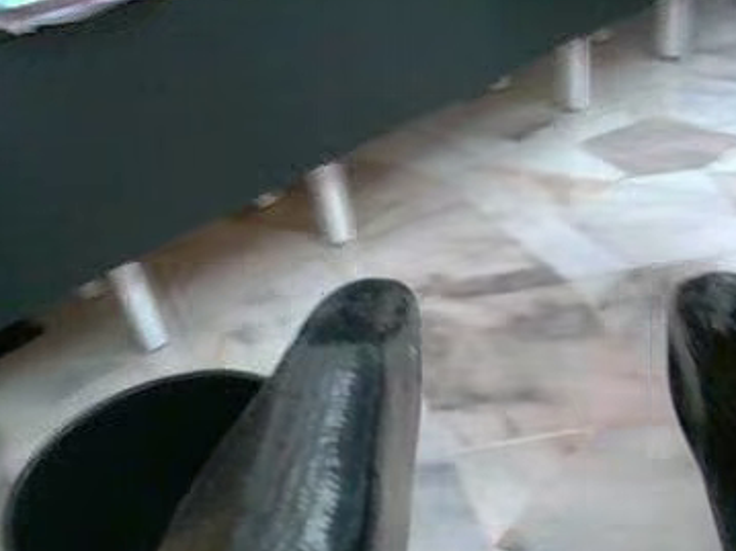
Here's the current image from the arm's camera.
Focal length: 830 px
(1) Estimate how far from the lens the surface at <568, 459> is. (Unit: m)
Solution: about 1.045 m
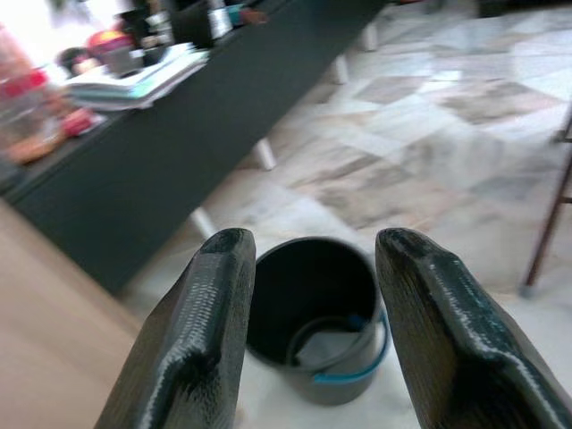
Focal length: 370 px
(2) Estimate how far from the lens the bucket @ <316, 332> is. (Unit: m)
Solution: about 0.895 m
